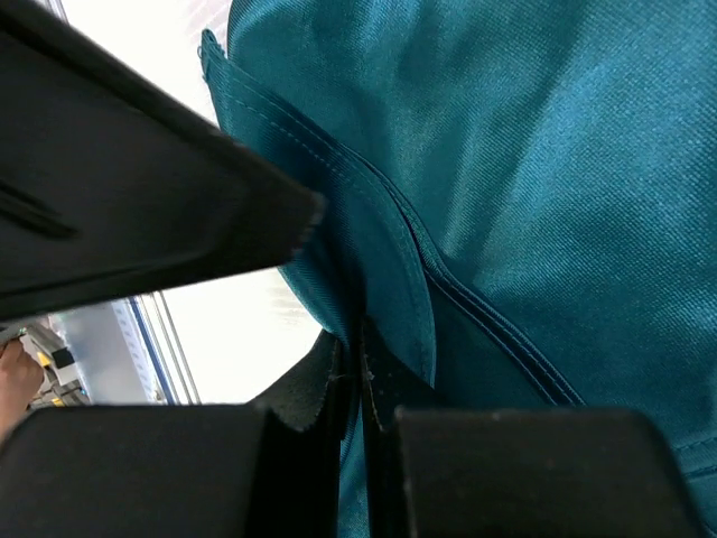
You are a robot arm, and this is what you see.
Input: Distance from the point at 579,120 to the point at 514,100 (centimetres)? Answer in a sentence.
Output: The distance is about 1.5 centimeters.
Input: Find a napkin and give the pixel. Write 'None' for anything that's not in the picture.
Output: 527,169
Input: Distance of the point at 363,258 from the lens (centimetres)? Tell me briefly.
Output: About 12.6 centimeters.
